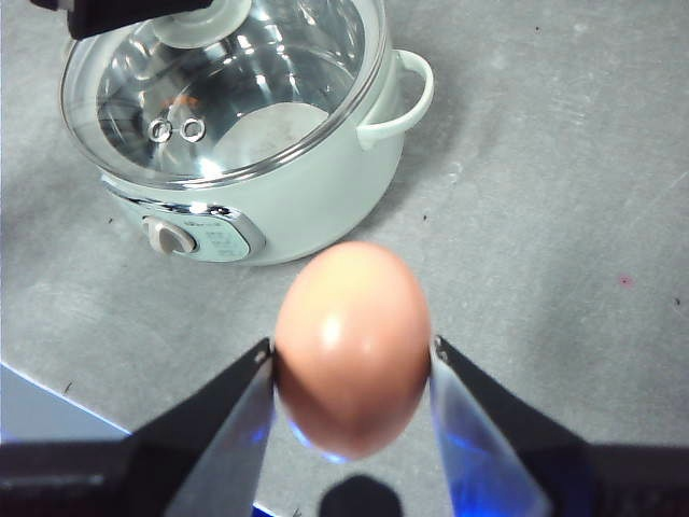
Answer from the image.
The lid near (248, 86) and the reddish-brown egg near (350, 345): which is further from the camera?
[1] the reddish-brown egg
[2] the lid
2
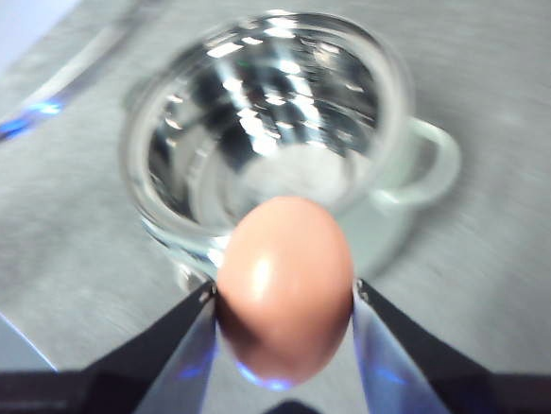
The spot at pixel (218, 80) and the reddish-brown egg near (283, 286): which is further from the camera?
[1] the spot at pixel (218, 80)
[2] the reddish-brown egg near (283, 286)
1
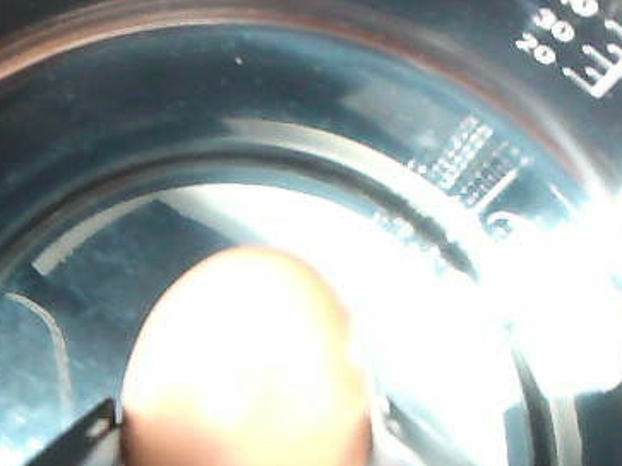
The spot at pixel (59, 336) and the reddish-brown egg near (245, 418): which is further from the camera?
[1] the spot at pixel (59, 336)
[2] the reddish-brown egg near (245, 418)
1
